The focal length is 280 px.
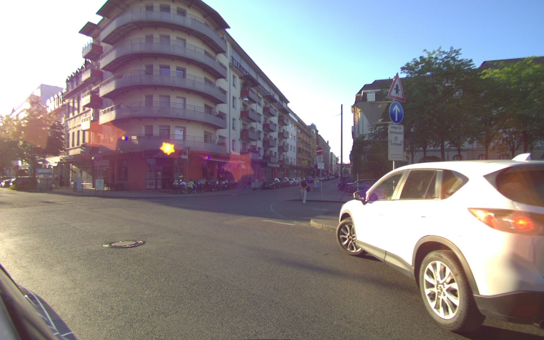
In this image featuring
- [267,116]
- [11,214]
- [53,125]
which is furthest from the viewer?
[267,116]

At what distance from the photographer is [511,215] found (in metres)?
2.23

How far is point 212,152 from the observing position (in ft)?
94.0

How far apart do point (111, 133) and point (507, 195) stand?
34.1 meters

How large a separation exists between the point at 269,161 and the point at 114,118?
86.5 feet

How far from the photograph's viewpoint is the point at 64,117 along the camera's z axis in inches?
1719

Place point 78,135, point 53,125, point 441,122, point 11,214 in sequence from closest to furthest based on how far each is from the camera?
point 11,214 → point 441,122 → point 53,125 → point 78,135

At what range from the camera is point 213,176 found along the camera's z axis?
3251 centimetres

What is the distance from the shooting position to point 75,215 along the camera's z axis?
1036 cm

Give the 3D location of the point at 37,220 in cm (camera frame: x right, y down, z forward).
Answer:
(-749, 163, 921)

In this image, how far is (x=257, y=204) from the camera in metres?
16.8

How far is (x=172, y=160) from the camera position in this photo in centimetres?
2748

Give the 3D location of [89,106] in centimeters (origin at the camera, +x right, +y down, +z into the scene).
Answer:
(-2083, -706, 3301)

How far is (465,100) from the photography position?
26.0 metres

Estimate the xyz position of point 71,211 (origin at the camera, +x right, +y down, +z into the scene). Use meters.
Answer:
(-8.12, 1.70, 11.70)

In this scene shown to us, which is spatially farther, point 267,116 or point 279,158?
point 279,158

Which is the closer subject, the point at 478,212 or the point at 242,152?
the point at 478,212

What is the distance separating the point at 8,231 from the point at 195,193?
18.6m

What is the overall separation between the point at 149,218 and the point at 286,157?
57.8 meters

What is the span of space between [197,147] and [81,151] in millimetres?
16034

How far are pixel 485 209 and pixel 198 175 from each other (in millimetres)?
28156

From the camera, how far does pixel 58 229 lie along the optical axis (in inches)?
302

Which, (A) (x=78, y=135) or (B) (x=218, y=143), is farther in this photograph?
(A) (x=78, y=135)
